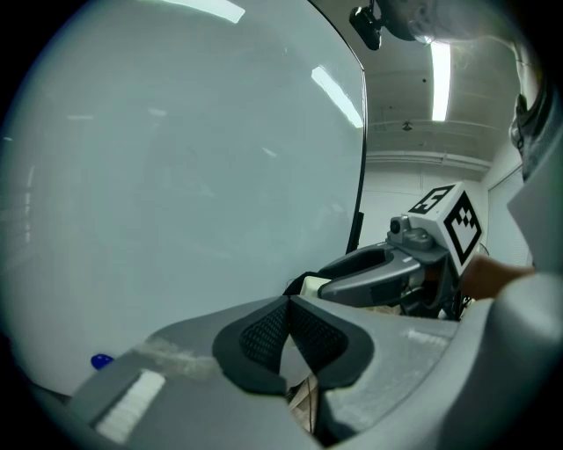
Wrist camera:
[request] quick q: the surface at (296, 324) under 1 inch from the cam? Reply YES or NO.
[reply] NO
[request] the depth at the eraser at (315, 285)? Report lengths in inches.
[reply] 5.4 inches
[request] If I'm looking through this camera, how far away is the surface at (249, 161)? Report lengths in inches.
[reply] 5.7 inches
[request] Would you say the surface at (378, 279) is behind the surface at (234, 207), depth-wise, from the camera's view? Reply YES or NO.
[reply] NO
[request] I'm wondering how far the eraser at (315, 285) is from the surface at (249, 161). Report lengths in inches.
[reply] 6.4 inches
